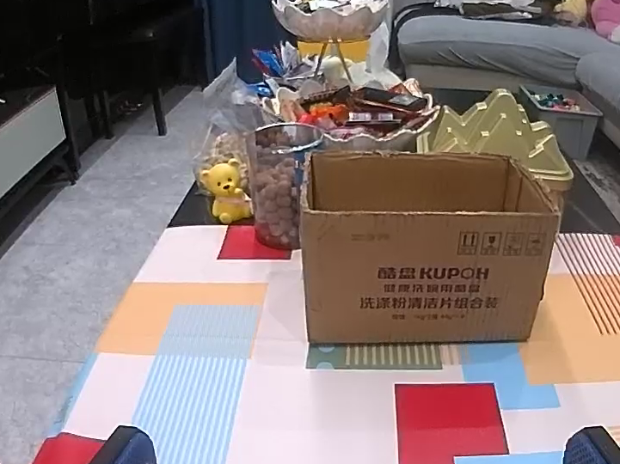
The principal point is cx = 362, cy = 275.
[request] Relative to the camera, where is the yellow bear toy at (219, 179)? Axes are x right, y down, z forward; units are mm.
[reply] (-192, -144, 698)
